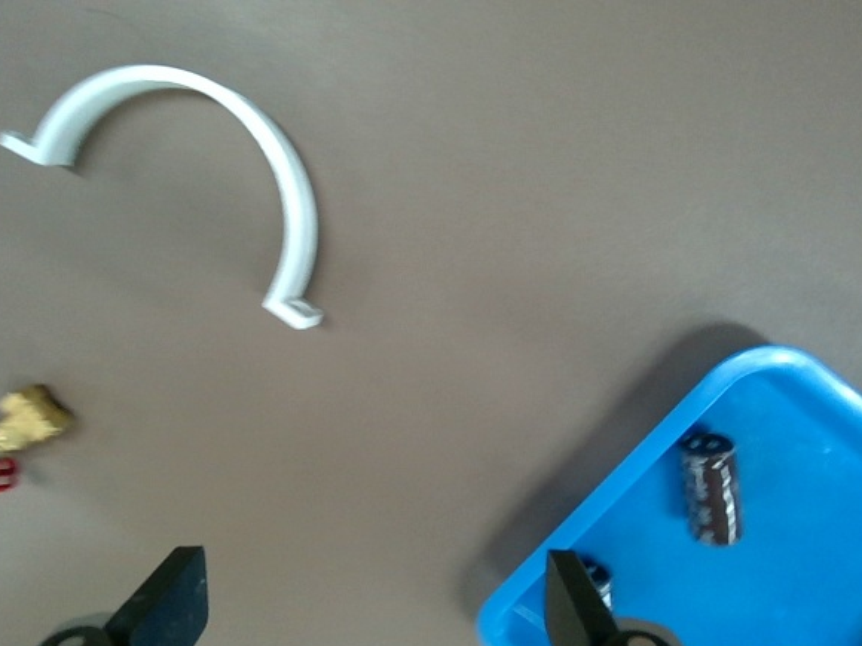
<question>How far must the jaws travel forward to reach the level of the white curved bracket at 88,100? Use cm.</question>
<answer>Close to 16.0 centimetres.</answer>
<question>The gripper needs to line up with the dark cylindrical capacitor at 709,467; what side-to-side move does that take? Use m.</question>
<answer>0.176 metres to the right, roughly.</answer>
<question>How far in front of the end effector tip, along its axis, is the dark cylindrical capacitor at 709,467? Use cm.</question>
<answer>Still 15.6 centimetres.</answer>
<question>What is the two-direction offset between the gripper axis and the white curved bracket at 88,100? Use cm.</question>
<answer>Go 16.4 centimetres to the left and 19.1 centimetres up.</answer>
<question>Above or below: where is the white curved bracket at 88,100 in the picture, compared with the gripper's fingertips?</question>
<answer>In the picture, the white curved bracket at 88,100 is above the gripper's fingertips.</answer>
